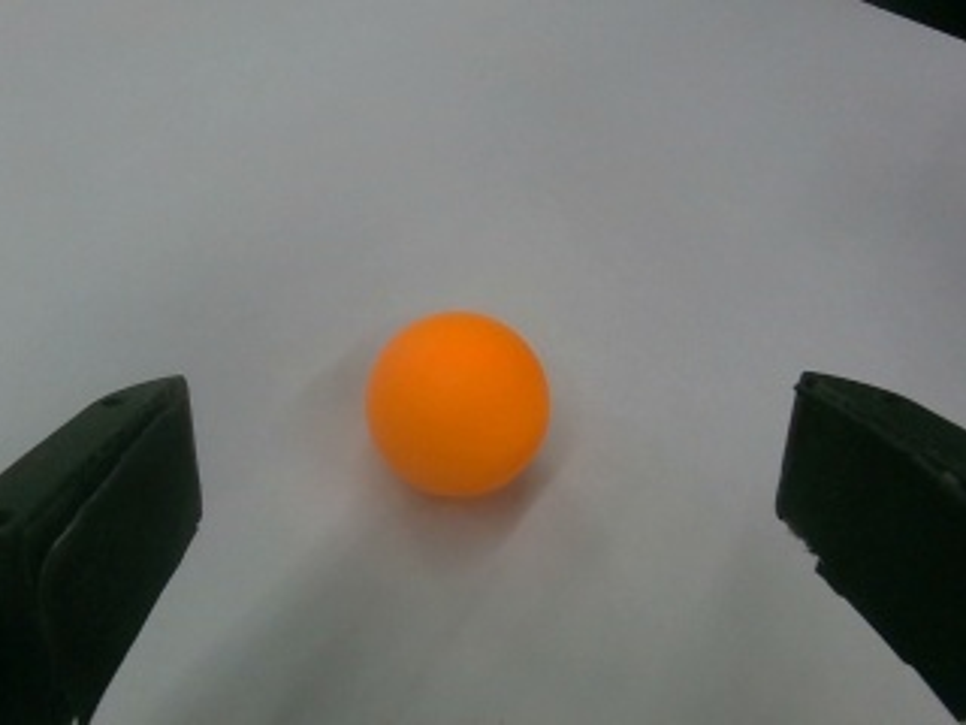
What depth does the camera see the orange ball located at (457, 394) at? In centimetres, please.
12.8 cm
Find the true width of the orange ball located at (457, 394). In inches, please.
1.5 in
